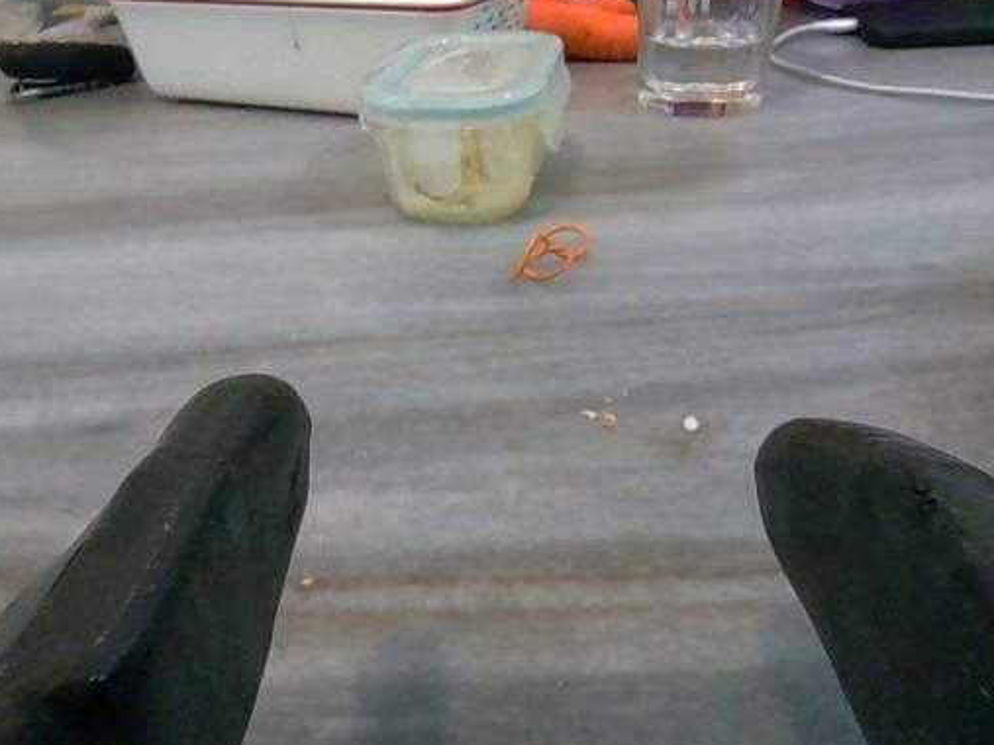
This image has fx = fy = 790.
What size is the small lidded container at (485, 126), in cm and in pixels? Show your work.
True size ~ 7.0 cm
Edges: (363, 126), (563, 126)
Size in the image = 563 - 363 = 200 px
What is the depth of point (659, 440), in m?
0.177
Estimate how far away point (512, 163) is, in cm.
26.2
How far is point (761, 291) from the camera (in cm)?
22.7
